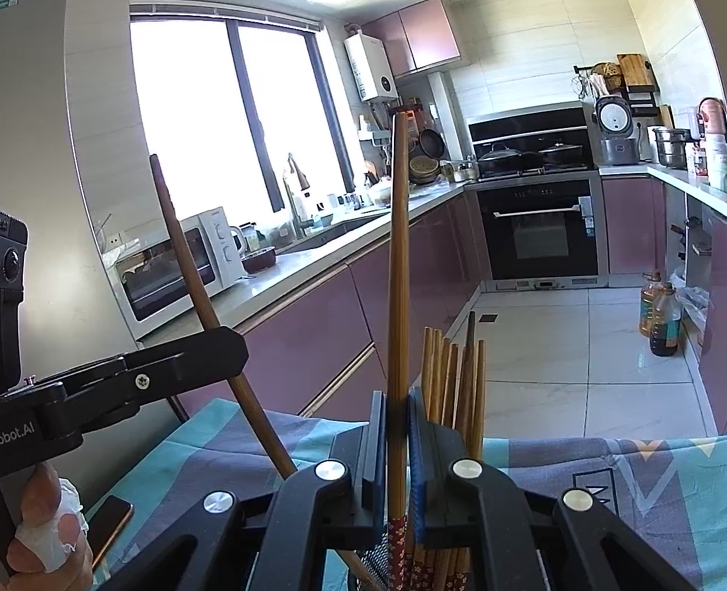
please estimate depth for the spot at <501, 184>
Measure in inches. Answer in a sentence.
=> The spot at <501, 184> is at a depth of 85.8 in.
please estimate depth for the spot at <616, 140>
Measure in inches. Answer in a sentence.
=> The spot at <616, 140> is at a depth of 68.9 in.
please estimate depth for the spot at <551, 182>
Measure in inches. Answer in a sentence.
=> The spot at <551, 182> is at a depth of 78.3 in.
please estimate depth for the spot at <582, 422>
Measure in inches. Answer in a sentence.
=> The spot at <582, 422> is at a depth of 45.0 in.
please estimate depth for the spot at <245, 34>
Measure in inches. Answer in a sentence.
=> The spot at <245, 34> is at a depth of 66.3 in.
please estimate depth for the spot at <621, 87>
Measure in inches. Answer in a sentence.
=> The spot at <621, 87> is at a depth of 70.5 in.
